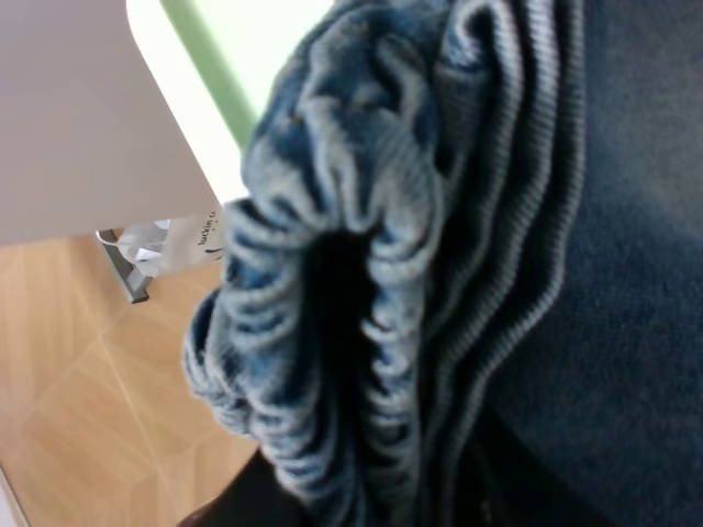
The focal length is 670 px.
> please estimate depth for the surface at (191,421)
about 4.9 ft
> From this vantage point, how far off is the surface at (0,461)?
about 7.3 ft
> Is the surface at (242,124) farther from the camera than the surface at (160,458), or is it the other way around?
the surface at (160,458)
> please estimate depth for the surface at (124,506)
about 5.7 ft
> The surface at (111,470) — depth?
about 5.7 ft
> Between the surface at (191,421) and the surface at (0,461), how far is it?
about 3.7 ft
